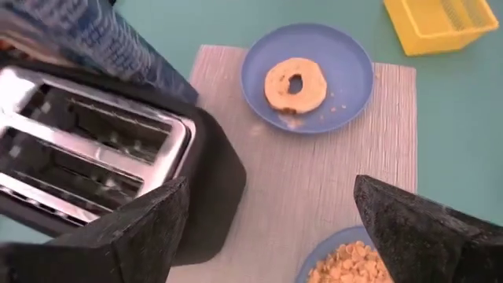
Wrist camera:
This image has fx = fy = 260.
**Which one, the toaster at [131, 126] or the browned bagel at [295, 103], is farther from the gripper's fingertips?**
the browned bagel

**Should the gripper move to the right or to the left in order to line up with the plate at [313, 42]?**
right

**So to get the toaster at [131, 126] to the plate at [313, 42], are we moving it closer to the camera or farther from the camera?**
farther

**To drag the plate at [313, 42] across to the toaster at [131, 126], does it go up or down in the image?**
down

